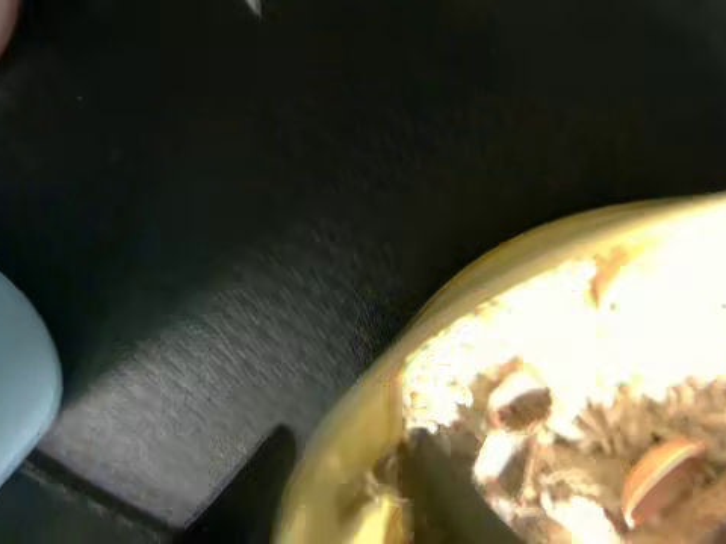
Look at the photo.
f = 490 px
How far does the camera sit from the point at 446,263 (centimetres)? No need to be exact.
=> 10 cm
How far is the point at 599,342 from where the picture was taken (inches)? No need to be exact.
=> 3 in
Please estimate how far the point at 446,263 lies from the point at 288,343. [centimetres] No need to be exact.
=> 4 cm
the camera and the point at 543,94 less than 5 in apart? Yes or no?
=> yes
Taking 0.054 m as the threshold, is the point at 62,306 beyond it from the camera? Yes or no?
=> yes
